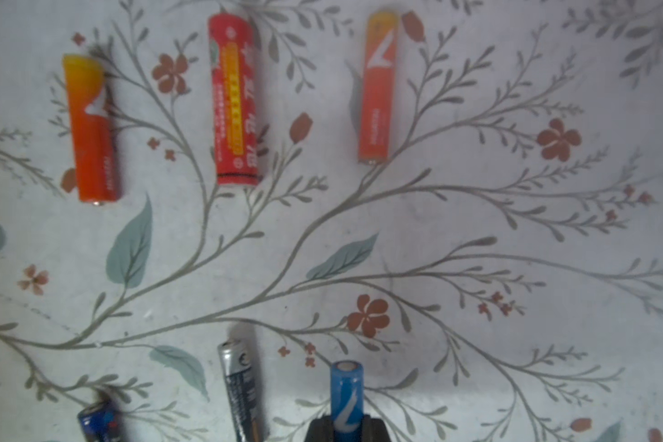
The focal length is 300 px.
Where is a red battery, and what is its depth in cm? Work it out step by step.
Position in the image: (230, 41)
Opposite edges: (213, 100), (253, 98)
Span in pixels = sqrt((253 - 213)^2 + (100 - 98)^2) = 40 px
Physical span ≈ 1.3 cm
Depth = focal length * physical span / span in pixels = 300 * 1.3 / 40 = 9.8 cm
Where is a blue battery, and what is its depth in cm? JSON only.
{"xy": [346, 382], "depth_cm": 8.4}
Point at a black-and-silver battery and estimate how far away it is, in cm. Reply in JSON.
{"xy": [234, 354], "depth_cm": 10.9}
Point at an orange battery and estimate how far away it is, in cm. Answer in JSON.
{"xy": [85, 79], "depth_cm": 9.8}
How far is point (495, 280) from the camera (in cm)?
11.6
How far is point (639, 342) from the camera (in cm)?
11.9
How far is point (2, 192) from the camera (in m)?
0.111
